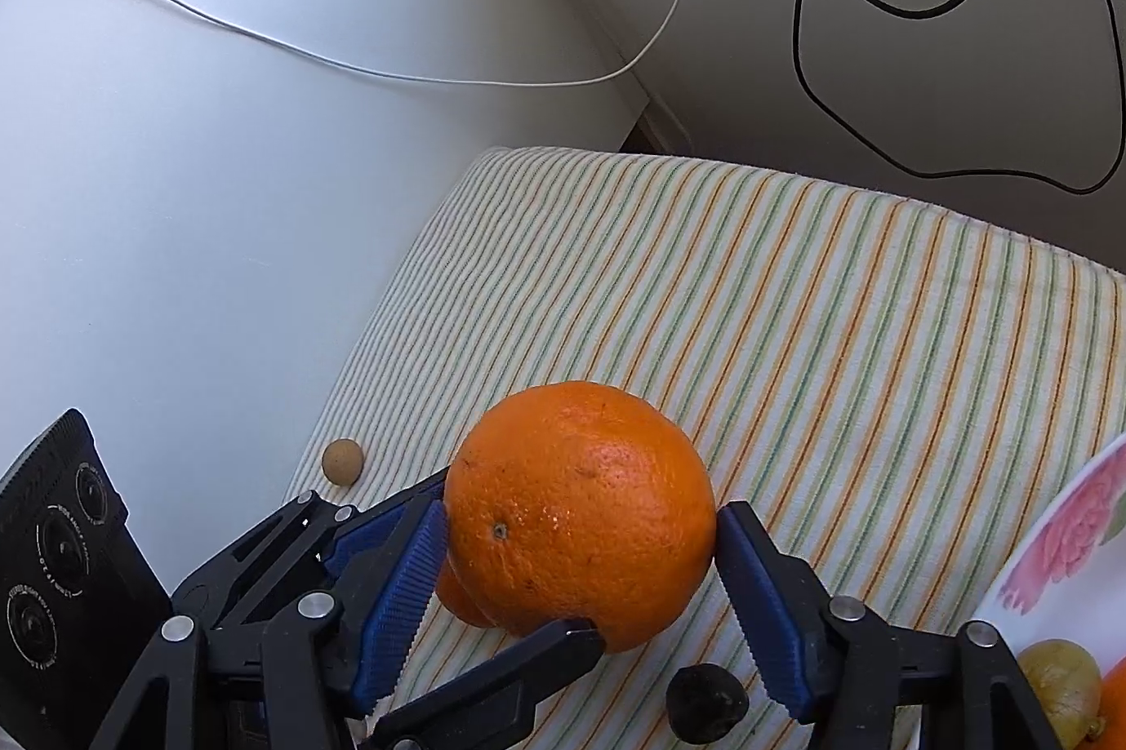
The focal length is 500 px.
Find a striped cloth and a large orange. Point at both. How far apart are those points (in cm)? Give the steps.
Striped cloth: pixel (887, 373), depth ≈ 13.0 cm
Large orange: pixel (579, 502), depth ≈ 9.7 cm
Gap across the image ≈ 9.7 cm
Depth gap = 13.0 - 9.7 = 3.3 cm
Distance = √(gap across the image² + depth gap²) = √(9.7² + 3.3²) = 10.2 cm
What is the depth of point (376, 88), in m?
0.26
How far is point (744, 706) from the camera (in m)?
0.11
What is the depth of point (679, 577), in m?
0.10
